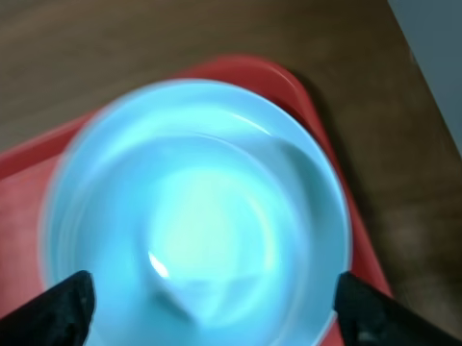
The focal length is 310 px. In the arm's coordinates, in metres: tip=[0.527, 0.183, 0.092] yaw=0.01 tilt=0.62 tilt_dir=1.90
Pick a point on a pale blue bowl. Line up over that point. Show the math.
Pale blue bowl: pixel (196, 211)
Spot straight below the gripper: (249, 255)
Gap right in the image ≈ -0.033 m
Gap up in the image ≈ 0.025 m
Image right, in the arm's axes = (cos(yaw), sin(yaw)) = (cos(0.01), sin(0.01)) = (1.000, 0.010)
Image up, in the arm's axes = (-sin(yaw), cos(yaw)) = (-0.010, 1.000)
Move = gap right × image right + gap up × image up = -0.033 × (1.000, 0.010) + 0.025 × (-0.010, 1.000) = (-0.033, 0.025) m
Target = tip + move = (0.527, 0.183) + (-0.033, 0.025) = (0.494, 0.208) m
Length of the move = √((-0.033)² + 0.025²) = 0.041 m
Lined up before the move (within 0.02 m)? 0.041 ≥ 0.02, so no
